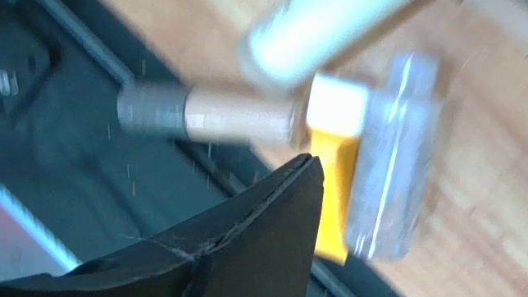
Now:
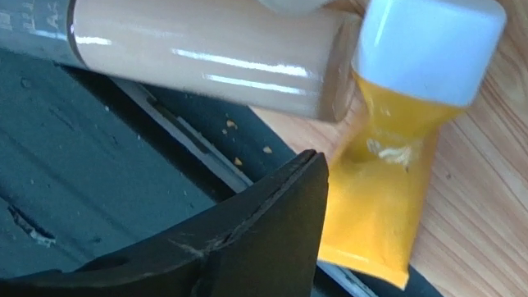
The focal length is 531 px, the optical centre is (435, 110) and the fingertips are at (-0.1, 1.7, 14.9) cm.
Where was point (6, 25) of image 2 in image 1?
[158, 114]
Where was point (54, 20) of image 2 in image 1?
[177, 109]
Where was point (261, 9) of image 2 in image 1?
[262, 99]
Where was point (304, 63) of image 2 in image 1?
[281, 119]
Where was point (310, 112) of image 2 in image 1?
[285, 145]
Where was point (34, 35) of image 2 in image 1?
[168, 117]
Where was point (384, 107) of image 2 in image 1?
[318, 140]
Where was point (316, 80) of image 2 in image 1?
[286, 127]
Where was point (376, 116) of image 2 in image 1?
[315, 144]
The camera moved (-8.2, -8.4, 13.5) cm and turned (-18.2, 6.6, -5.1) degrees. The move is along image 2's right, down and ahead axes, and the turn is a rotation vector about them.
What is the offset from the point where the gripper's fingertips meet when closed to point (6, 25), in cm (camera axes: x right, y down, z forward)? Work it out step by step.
Same point in image 1: (158, 114)
Lens distortion: small
With the camera's turn undone = (158, 114) rotated by (18.2, -6.6, 5.1) degrees = (63, -98)
Parallax in y = -98 - 25 = -123 px
Pixels from centre = -98 - 110 = -208 px
Depth = (focal length × move down - pixels from centre × move ahead) / parallax = (531 × (-8.4) - (-208) × 13.5) / (-123) = (-4460.4 - (-2808)) / (-123) = -1652.4 / (-123) = 13.4 cm
Right of the camera ≈ -11.0 cm
Down from the camera ≈ -2.2 cm
From the fingertips = (right, down, depth) - fingertips = (-11.0, -2.2, 13.4) - (-0.1, 1.7, 14.9) = (-10.9, -3.9, -1.5) cm
If I closed now, would that point be between the fingertips? no
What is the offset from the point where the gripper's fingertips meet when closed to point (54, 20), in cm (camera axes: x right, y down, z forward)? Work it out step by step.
Same point in image 1: (177, 109)
Lens distortion: small
With the camera's turn undone = (177, 109) rotated by (18.2, -6.6, 5.1) degrees = (86, -102)
Parallax in y = -102 - 20 = -122 px
Pixels from centre = -102 - 110 = -212 px
Depth = (focal length × move down - pixels from centre × move ahead) / parallax = (531 × (-8.4) - (-212) × 13.5) / (-122) = (-4460.4 - (-2862)) / (-122) = -1598.4 / (-122) = 13.1 cm
Right of the camera = (x - centre x) × depth / focal length = (54 - 435) × 13.1 / 531 = -9.4 cm
Down from the camera = (y - centre y) × depth / focal length = (20 - 110) × 13.1 / 531 = -2.2 cm
From the fingertips = (right, down, depth) - fingertips = (-9.4, -2.2, 13.1) - (-0.1, 1.7, 14.9) = (-9.3, -3.9, -1.8) cm
If I closed now, would that point be between the fingertips? no
